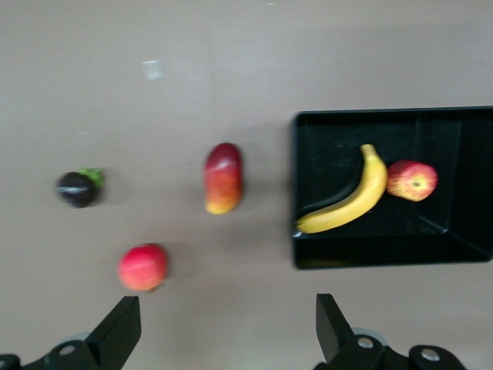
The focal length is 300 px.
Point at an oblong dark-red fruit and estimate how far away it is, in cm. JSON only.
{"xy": [223, 178], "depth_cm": 47.1}
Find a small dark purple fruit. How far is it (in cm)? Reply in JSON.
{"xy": [78, 188], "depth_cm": 47.8}
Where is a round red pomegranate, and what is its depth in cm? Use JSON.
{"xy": [142, 267], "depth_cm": 50.2}
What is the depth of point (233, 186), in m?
0.481
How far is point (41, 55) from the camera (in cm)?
47.7
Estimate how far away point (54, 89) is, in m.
0.489
